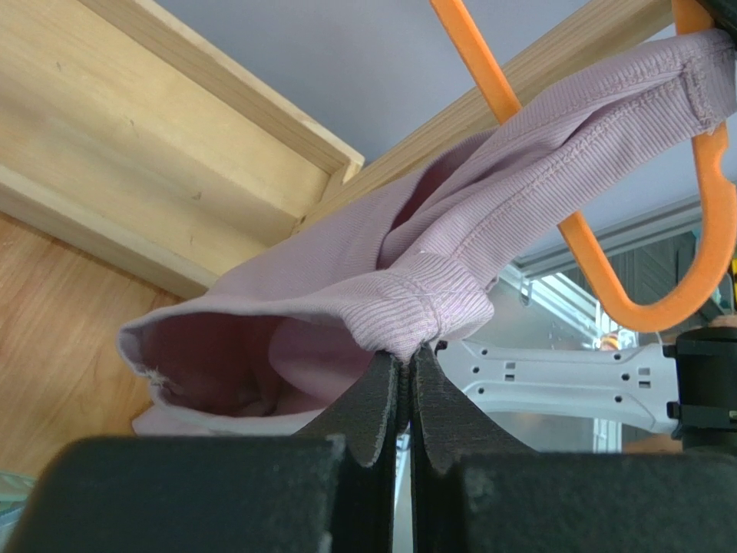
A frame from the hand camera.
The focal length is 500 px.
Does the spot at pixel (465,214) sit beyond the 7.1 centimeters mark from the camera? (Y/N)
Y.
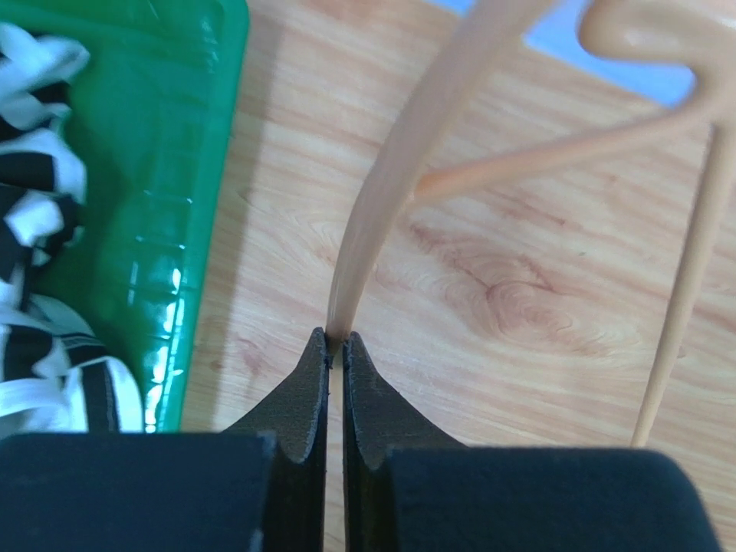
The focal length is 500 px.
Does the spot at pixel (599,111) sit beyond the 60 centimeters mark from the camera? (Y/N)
N.
